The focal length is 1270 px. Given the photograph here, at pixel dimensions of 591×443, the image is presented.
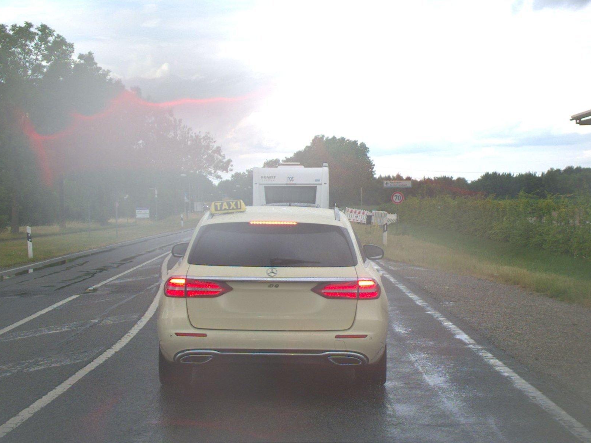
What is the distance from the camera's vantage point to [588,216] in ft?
114

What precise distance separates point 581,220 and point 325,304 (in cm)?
2748

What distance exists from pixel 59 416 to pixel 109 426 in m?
0.82

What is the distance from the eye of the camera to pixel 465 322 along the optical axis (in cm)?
1603

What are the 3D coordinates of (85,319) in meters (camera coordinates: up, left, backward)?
(-1.25, 2.69, -16.26)

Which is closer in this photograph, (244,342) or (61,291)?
(244,342)

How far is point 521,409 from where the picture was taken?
30.4 ft

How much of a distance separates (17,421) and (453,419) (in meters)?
3.02

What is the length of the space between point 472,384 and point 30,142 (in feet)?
190

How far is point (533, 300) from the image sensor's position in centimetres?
2156

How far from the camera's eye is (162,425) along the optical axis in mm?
8819

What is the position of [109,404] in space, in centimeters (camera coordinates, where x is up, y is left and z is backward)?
(-132, 135, -918)

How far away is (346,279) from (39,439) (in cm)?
252

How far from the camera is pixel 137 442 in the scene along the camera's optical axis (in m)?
8.90

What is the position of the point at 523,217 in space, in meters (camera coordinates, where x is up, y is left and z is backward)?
(0.13, -7.89, -43.71)

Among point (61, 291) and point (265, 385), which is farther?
point (61, 291)

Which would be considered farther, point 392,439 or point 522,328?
point 522,328

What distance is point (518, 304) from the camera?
20.4 meters

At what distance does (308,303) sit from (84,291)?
521 inches

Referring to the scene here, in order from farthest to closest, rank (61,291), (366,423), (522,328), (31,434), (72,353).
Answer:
(61,291) > (522,328) > (72,353) > (366,423) > (31,434)

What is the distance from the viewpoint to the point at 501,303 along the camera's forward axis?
19631mm

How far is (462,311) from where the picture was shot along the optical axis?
716 inches

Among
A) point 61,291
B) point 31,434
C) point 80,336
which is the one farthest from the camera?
point 61,291
